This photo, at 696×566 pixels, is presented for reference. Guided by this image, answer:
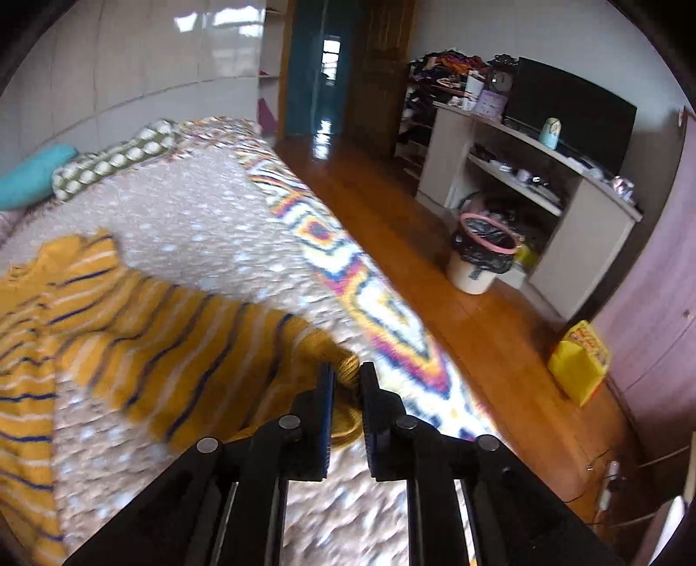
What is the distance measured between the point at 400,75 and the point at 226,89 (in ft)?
4.55

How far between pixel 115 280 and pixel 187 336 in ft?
0.43

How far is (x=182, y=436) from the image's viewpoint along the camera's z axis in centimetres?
12.3

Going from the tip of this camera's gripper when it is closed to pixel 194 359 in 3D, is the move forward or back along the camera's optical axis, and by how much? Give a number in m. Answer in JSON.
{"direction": "forward", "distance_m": 0.029}

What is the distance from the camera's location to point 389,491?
0.13 metres

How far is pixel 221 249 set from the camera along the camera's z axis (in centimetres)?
25.7

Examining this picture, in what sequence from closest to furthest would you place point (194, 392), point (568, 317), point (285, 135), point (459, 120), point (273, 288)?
point (194, 392)
point (273, 288)
point (568, 317)
point (459, 120)
point (285, 135)

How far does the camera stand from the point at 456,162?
3.864 ft

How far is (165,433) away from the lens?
0.400ft

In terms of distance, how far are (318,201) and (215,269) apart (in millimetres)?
206

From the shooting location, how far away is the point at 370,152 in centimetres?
229.6

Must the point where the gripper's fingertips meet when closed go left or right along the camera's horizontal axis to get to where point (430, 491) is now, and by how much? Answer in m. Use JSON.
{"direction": "right", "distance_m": 0.019}

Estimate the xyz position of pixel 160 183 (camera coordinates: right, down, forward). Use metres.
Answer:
(-0.359, -0.230, 0.397)

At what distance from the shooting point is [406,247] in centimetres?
121.0

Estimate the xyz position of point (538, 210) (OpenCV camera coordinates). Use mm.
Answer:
(990, -457, 1033)

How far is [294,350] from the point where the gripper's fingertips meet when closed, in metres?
0.04

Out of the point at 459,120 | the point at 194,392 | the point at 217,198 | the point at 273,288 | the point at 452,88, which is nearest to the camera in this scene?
the point at 194,392

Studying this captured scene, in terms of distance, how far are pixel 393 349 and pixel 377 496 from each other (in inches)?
4.47

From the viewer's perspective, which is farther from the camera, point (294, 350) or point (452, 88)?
point (452, 88)

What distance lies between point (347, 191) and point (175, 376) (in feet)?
5.28

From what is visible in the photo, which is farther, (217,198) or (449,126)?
(449,126)

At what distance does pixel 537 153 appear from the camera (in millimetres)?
906

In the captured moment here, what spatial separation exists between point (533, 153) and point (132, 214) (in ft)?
5.06

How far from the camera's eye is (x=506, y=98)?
1.02 metres

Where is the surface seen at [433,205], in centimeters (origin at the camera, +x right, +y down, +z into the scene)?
(53.5, -56.4, 146.7)

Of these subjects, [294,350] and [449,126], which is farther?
[449,126]

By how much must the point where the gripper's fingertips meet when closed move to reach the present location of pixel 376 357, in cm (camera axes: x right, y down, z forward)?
(2.4, 0.6, 6.7)
